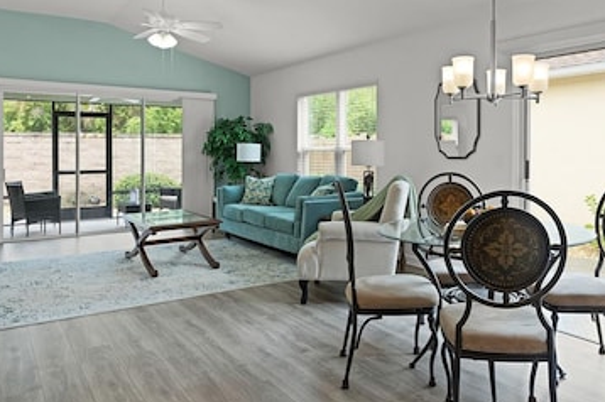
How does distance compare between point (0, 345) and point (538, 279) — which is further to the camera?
point (0, 345)

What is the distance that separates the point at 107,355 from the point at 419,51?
13.2 feet

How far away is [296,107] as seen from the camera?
26.0ft

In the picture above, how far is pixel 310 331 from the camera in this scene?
12.5 feet

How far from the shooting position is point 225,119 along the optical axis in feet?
29.3

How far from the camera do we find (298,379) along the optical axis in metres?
3.06

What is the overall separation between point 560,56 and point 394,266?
2231 millimetres

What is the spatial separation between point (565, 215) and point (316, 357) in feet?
7.91

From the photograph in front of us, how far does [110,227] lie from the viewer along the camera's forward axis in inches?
331

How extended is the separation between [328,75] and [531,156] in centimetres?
335

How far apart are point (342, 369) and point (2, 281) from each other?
3782 mm

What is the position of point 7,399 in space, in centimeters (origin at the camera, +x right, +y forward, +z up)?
(-146, 297, -98)

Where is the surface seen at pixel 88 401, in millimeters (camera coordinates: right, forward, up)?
(-1051, 2915, -986)

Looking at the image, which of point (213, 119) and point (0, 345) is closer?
point (0, 345)

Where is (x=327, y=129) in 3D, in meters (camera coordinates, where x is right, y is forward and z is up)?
(0.36, 7.41, 1.01)

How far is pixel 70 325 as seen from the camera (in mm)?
4091

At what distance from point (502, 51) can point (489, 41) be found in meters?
0.18

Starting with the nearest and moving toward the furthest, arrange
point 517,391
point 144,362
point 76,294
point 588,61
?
1. point 517,391
2. point 144,362
3. point 588,61
4. point 76,294

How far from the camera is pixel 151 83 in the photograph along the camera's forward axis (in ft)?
27.8

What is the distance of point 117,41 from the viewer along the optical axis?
815 centimetres

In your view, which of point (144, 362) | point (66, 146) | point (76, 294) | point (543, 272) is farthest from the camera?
point (66, 146)

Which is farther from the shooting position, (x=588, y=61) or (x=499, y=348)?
(x=588, y=61)

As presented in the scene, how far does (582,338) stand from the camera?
3.48 meters
